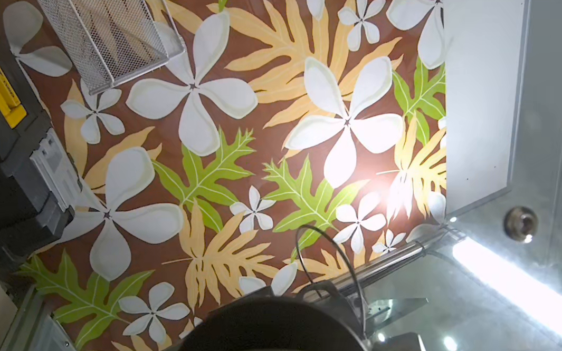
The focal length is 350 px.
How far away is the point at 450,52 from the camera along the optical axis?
0.782 metres

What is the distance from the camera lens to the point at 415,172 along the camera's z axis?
2.789 ft

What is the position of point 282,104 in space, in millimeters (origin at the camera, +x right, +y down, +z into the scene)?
(1, -125, 697)

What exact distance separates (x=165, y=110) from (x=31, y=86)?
0.661ft

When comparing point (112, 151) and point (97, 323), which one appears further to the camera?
point (97, 323)

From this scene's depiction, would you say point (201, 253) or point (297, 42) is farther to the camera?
point (201, 253)

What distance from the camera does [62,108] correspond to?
0.590 metres

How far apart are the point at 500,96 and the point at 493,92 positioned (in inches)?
1.06

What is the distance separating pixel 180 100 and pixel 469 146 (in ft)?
2.246

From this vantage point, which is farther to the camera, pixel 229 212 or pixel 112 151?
pixel 229 212

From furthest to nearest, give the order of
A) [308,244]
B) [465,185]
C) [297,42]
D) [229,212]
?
[465,185]
[308,244]
[229,212]
[297,42]

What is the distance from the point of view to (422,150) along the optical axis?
2.750 feet

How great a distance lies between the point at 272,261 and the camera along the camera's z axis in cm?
79.3

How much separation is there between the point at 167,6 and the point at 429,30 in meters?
0.508

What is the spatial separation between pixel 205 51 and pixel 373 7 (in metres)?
0.327

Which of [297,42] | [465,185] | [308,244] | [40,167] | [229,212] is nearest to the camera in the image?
[40,167]

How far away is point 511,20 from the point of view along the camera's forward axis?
0.807 m

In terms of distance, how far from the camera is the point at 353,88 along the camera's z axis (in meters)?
0.734

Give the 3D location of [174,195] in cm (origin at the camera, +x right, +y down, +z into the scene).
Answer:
(-20.7, 3.9, 68.2)

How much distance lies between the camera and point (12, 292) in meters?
0.609

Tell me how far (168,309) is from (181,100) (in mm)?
417

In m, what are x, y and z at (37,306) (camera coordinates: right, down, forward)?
(-0.456, 0.231, 0.636)

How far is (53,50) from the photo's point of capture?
1.857 feet
